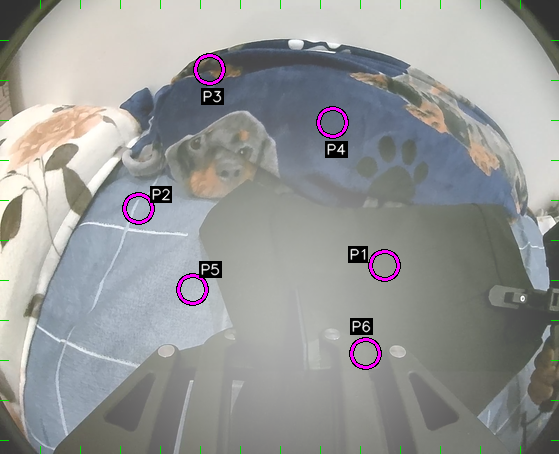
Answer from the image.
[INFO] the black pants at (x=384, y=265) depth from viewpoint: 0.14 meters.
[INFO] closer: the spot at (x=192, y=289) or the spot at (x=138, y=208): The spot at (x=192, y=289).
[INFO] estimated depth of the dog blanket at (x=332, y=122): 0.16 meters.
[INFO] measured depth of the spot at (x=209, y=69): 0.22 meters.
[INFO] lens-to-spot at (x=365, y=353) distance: 0.07 meters.
